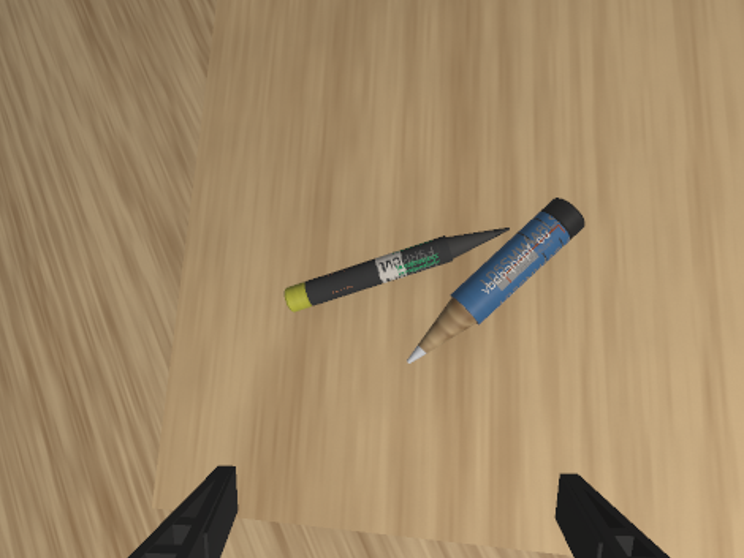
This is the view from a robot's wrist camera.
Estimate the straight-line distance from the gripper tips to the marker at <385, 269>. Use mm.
124
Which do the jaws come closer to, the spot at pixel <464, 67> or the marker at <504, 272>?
marker at <504, 272>
